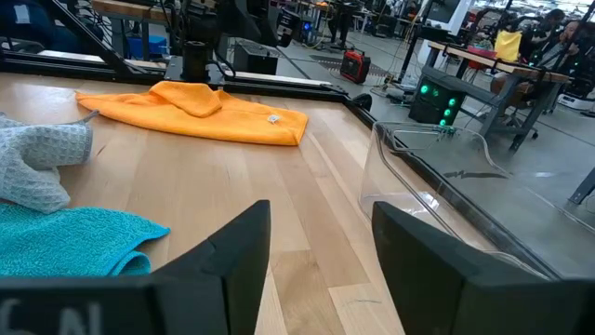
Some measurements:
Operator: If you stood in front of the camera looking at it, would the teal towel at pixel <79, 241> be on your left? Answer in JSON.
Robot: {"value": "no"}
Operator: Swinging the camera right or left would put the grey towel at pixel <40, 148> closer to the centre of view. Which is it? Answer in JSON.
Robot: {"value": "left"}
